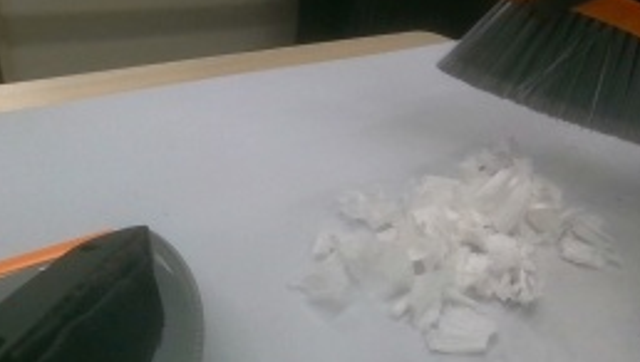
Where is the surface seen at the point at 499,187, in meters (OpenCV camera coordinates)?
(0.114, 0.004, 0.336)

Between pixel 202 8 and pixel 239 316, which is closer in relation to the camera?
pixel 239 316

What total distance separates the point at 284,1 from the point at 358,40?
123.9cm

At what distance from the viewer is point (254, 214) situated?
29.3 centimetres

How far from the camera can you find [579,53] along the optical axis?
1.030 feet

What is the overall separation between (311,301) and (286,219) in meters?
0.064

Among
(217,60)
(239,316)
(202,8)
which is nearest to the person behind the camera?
(239,316)

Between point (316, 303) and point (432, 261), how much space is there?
0.063 m

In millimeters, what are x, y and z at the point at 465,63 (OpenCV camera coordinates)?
(89, -72, 329)

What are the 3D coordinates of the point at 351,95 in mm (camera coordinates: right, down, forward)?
(27, -72, 461)

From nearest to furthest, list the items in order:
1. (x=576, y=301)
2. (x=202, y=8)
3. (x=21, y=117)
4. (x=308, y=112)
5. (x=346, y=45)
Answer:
(x=576, y=301)
(x=21, y=117)
(x=308, y=112)
(x=346, y=45)
(x=202, y=8)

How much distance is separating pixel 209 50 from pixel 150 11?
0.226 meters

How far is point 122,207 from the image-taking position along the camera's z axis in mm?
287

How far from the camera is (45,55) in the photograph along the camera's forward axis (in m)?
1.441

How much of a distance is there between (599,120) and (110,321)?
1.046ft

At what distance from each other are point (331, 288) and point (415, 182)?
12.0 centimetres

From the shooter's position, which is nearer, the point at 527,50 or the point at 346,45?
the point at 527,50

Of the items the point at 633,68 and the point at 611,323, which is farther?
the point at 633,68

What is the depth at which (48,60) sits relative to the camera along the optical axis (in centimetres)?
144.9

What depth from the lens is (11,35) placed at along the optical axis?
1.369m

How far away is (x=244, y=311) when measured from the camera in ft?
0.754

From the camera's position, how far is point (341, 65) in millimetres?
528

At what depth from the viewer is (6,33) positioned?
136.0 centimetres
